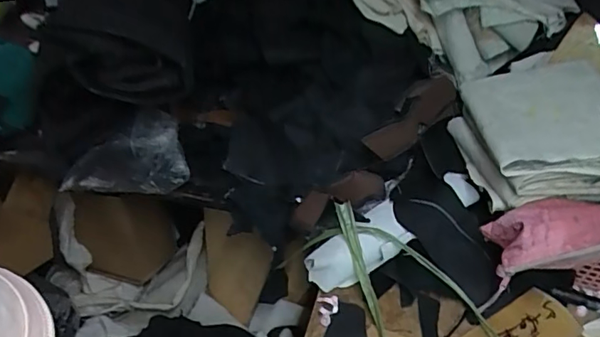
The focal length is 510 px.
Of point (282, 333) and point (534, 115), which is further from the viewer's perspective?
point (282, 333)

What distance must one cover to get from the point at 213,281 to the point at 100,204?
0.27m

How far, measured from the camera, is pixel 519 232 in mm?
545

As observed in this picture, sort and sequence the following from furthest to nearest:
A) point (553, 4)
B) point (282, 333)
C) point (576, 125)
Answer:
1. point (282, 333)
2. point (553, 4)
3. point (576, 125)

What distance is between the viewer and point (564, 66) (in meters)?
0.68

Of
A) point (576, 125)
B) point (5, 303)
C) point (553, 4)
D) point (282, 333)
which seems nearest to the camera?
point (5, 303)

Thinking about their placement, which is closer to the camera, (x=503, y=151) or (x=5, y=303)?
(x=5, y=303)

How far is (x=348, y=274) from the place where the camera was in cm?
61.7

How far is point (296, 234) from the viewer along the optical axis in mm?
716

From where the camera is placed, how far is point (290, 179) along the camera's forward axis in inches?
31.53

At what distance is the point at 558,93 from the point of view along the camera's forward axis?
63.2 centimetres

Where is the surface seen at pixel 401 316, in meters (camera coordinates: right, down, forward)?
(0.121, 0.176, 0.594)

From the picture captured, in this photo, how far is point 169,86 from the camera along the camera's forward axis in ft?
2.44

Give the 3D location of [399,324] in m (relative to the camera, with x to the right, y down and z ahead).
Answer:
(0.117, 0.184, 0.586)

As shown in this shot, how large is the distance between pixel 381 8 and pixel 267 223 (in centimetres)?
33.3

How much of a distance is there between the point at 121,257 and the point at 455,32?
79.8 cm

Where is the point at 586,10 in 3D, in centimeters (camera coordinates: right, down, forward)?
(41.1, -22.7, 72.2)

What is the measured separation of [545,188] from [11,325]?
1.767ft

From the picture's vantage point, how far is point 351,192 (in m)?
0.69

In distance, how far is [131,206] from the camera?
3.320 ft

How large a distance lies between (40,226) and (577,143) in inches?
36.88

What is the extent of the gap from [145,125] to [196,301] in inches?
15.82

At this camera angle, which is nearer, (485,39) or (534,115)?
(534,115)
